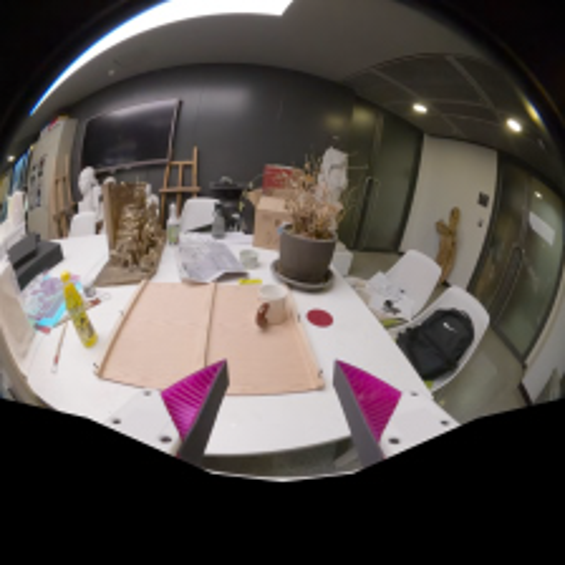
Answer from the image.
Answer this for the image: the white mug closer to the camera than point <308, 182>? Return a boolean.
True
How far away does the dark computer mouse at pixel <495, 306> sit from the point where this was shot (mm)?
I'd need a view that shows the dark computer mouse, and this one doesn't.
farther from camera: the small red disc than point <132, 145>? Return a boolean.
False
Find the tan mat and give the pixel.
<215, 331>
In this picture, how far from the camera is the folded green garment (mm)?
There isn't a folded green garment in this view.
